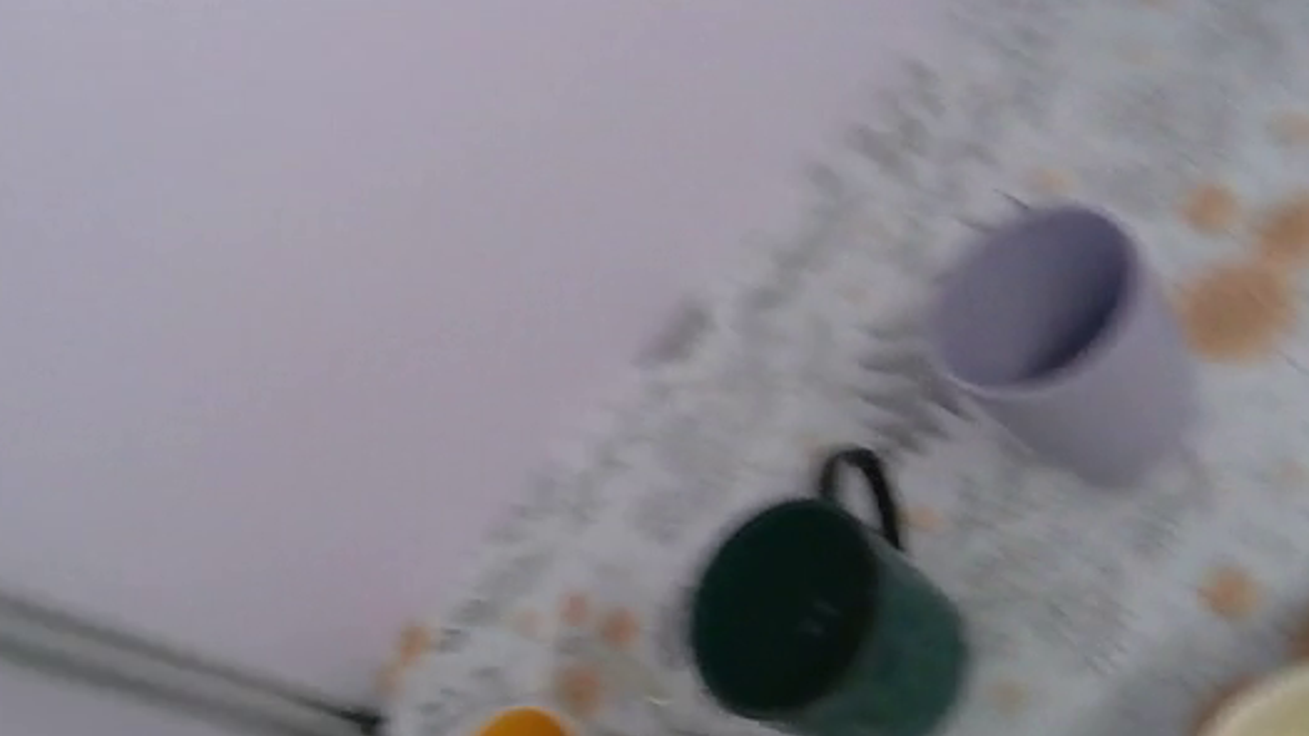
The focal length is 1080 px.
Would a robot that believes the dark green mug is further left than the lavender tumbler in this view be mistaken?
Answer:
No.
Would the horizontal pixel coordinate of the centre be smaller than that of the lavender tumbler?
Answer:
Yes.
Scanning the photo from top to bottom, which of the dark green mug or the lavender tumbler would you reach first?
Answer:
The lavender tumbler.
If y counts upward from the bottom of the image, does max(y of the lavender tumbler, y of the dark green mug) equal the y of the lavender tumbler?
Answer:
Yes.
